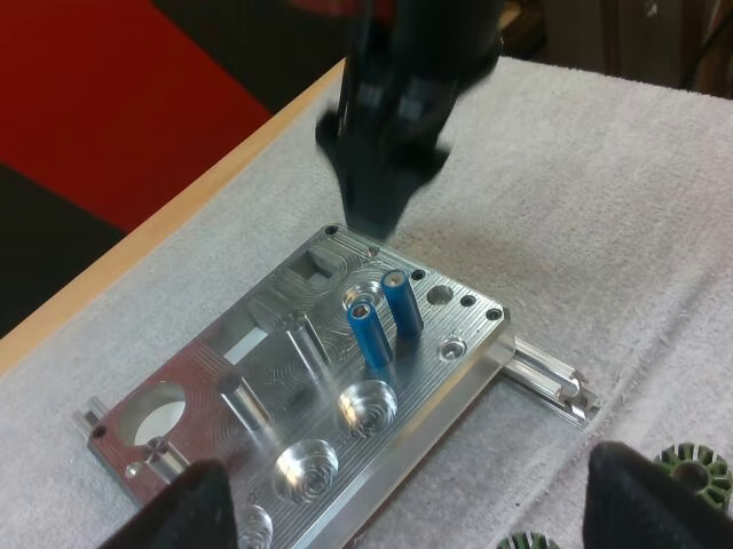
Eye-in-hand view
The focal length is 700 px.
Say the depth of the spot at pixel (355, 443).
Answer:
40.8cm
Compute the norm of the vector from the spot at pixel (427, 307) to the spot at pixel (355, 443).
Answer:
10.6cm
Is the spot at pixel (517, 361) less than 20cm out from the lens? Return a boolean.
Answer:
False
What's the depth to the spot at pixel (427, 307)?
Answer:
46.2cm
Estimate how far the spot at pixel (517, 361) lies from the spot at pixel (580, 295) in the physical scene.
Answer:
8.6cm
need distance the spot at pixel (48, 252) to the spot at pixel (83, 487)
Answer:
55.5cm
